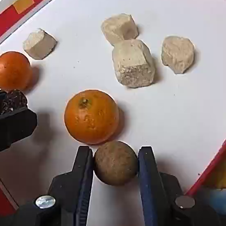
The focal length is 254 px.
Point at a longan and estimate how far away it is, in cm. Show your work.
Position in the image: (115, 163)
Edge pixels: (116, 140), (116, 186)
Apparent size = 186 - 140 = 46 px
True size ≈ 2.2 cm
Distance = focal length · true size / apparent size = 254 · 2.2 / 46 = 12.1 cm
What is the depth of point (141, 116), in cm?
15.8
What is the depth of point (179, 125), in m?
0.147
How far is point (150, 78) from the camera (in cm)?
16.5
